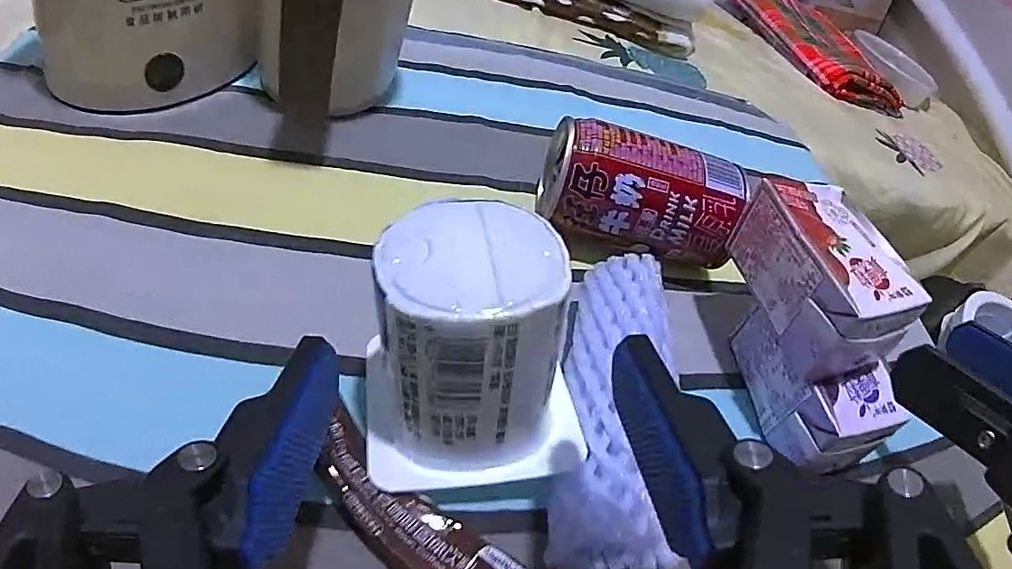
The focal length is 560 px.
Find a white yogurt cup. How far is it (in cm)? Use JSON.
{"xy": [473, 337], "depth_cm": 11.3}
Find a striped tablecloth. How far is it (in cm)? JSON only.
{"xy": [34, 256], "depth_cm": 16.2}
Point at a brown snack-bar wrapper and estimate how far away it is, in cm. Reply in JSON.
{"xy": [427, 545], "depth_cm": 12.5}
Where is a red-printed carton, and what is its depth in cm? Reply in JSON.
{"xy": [820, 260], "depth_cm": 16.2}
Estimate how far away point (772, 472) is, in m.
0.07
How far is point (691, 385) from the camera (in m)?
0.20
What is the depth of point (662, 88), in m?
0.40
